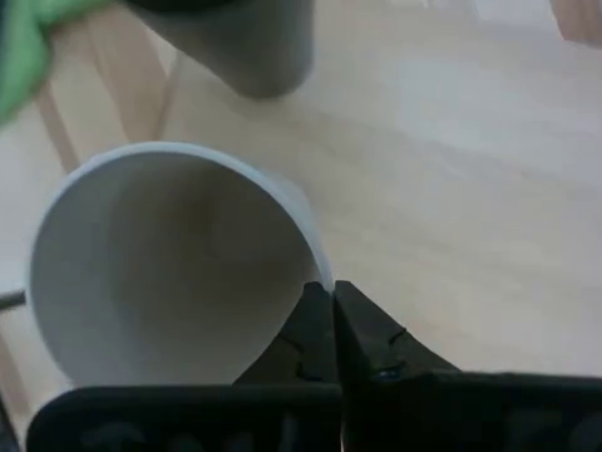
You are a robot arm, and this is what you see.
The camera is separated from the spot at x=454, y=229 by 10 inches.
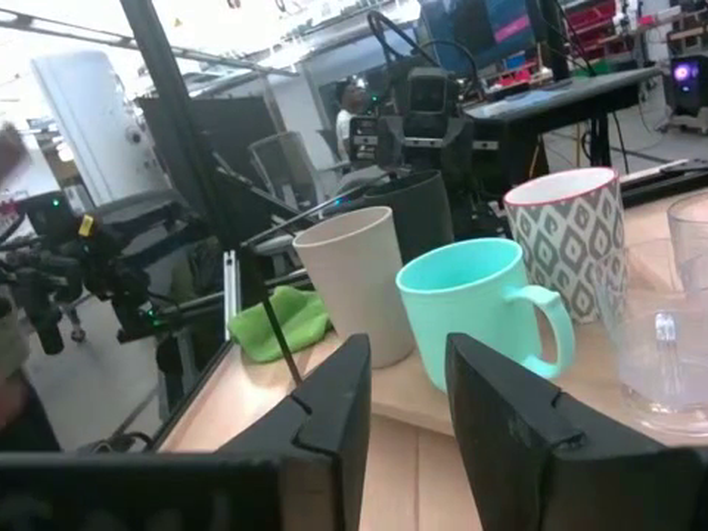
The camera is separated from the spot at x=381, y=499 by 13 inches.
